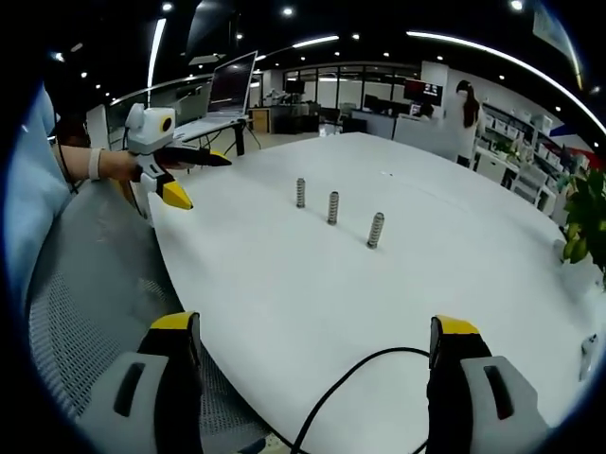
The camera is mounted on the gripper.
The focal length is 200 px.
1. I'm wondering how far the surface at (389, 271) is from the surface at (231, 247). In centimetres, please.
About 23.6 cm.
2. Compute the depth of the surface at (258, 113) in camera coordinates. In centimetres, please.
About 427.8 cm.
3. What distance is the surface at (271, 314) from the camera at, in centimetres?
About 20.7 cm.
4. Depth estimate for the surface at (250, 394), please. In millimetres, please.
About 132 mm.
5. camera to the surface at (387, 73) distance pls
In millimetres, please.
About 3860 mm.
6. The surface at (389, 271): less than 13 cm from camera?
No.
